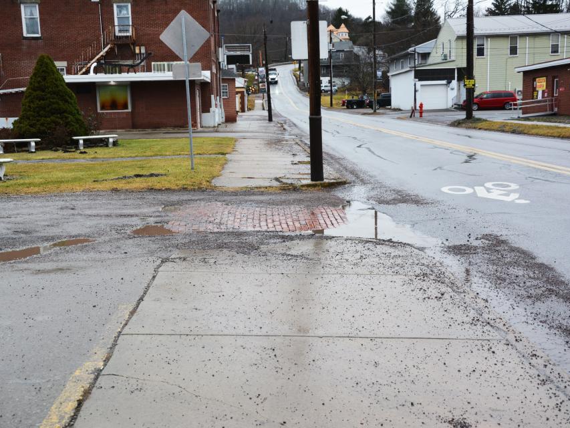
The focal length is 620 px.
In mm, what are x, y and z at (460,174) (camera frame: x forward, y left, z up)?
(13717, -3904, 868)

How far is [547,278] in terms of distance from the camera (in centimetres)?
621

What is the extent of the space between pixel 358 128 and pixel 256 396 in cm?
3009

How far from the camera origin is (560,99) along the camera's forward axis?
36313mm

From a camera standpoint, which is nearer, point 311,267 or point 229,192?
point 311,267

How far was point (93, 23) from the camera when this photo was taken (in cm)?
3687

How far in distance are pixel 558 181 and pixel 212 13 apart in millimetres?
32207

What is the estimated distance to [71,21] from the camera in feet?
121

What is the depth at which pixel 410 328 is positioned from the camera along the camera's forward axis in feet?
16.0

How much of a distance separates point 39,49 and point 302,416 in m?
38.2

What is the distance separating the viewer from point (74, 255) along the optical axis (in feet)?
23.3

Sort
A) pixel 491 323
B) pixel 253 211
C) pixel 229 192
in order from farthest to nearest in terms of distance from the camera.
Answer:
pixel 229 192
pixel 253 211
pixel 491 323

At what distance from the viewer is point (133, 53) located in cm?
3712

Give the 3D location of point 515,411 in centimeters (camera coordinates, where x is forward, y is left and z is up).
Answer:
(361, -134, -115)

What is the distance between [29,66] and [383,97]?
46057 mm

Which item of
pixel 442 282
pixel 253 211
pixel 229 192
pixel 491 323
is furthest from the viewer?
pixel 229 192

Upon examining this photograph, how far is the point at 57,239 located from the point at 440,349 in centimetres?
537

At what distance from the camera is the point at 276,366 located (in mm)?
4168

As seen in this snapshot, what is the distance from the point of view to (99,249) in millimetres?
7370

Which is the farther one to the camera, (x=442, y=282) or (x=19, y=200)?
(x=19, y=200)

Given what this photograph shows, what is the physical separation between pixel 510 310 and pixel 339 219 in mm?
4139

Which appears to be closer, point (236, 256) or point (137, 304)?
point (137, 304)

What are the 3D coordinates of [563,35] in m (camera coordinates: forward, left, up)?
(61.35, -27.63, 17.66)
